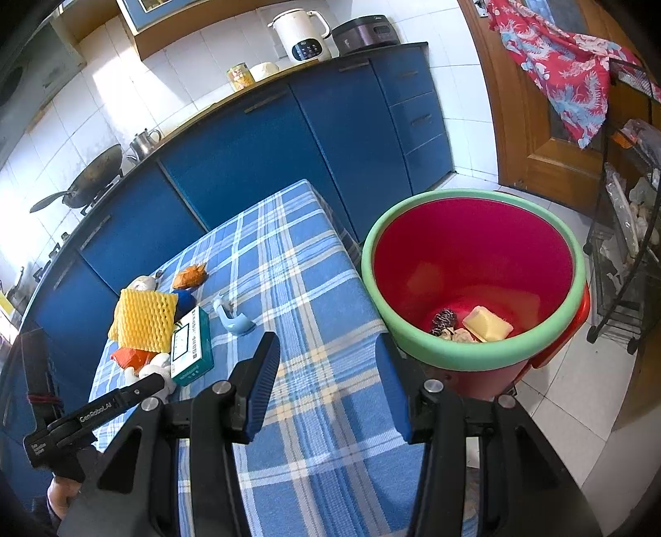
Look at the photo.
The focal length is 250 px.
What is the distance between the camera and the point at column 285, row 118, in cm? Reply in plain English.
Close to 69.3 cm.

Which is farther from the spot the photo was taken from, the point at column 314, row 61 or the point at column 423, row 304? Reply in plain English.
The farther one is the point at column 314, row 61.

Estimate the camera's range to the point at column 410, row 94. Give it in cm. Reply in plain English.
I'd say 89.4 cm.

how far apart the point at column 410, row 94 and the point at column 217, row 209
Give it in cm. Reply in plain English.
Approximately 95.4 cm.

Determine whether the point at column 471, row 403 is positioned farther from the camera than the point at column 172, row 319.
no

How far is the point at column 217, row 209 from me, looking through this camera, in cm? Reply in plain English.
It's roughly 71.0 cm from the lens.

